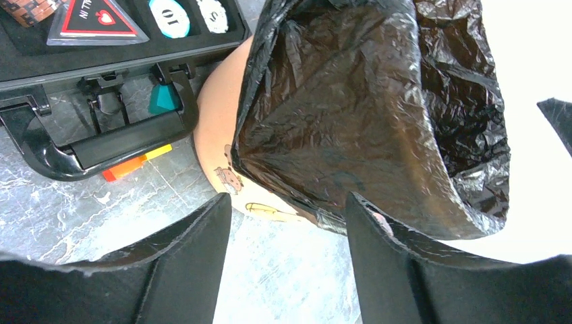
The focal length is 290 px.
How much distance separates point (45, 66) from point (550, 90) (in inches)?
28.22

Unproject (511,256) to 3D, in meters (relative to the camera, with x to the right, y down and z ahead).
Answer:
(0.492, 0.208, 0.642)

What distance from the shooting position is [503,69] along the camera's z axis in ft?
1.819

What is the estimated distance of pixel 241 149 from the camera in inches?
8.53

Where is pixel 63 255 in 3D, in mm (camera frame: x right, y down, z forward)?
(-179, 73, 227)

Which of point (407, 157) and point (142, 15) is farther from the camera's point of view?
point (142, 15)

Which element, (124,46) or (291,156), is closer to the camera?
(291,156)

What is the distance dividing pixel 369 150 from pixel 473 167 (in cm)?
18.6

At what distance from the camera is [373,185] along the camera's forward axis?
168 mm

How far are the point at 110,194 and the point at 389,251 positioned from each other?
0.255 metres

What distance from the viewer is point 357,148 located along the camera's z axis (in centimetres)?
15.8

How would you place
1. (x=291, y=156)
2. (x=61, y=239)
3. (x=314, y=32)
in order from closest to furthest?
(x=314, y=32) → (x=291, y=156) → (x=61, y=239)

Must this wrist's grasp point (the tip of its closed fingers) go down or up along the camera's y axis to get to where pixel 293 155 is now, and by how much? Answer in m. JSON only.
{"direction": "up", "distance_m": 0.023}

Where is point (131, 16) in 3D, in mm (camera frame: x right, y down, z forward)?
(-135, -124, 244)

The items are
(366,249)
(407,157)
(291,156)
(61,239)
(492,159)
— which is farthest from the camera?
(492,159)

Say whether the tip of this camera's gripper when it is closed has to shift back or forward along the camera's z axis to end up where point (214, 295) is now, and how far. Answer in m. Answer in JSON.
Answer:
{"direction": "back", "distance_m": 0.032}

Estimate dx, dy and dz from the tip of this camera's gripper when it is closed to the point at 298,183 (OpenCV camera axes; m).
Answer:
(0.007, -0.004, 0.059)

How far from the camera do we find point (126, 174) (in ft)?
0.877

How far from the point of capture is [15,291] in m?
0.037

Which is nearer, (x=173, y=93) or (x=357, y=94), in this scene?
(x=357, y=94)

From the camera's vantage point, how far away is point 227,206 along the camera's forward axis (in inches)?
5.52

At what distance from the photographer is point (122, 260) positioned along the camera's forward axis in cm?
6.9

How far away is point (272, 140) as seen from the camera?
19.9 centimetres

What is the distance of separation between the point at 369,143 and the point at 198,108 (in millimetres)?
199

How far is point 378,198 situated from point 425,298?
0.113 metres

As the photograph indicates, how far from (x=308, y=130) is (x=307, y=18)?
0.065 metres

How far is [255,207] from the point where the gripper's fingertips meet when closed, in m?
0.137
